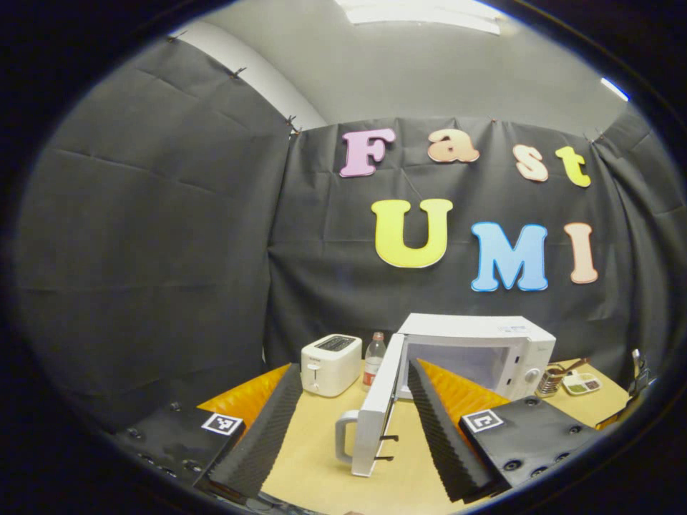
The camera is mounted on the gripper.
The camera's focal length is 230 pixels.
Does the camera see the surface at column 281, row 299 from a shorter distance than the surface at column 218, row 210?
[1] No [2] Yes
[1] No
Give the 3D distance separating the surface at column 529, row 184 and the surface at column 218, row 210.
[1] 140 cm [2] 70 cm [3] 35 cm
[1] 140 cm
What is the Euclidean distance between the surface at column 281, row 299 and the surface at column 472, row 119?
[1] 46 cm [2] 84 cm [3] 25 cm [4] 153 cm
[4] 153 cm
